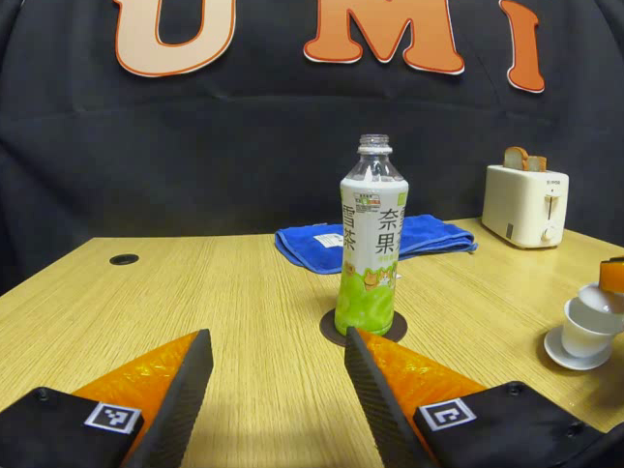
I'd like the distance from the camera to the bottle. Use cm. Just the number. Don't guess: give missing if it isn't shown.
26.6
Locate the table with one point. Don't guess: give missing if it isn't shown.
(196, 303)
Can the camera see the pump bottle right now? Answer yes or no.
no
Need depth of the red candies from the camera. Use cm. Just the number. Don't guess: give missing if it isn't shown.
missing
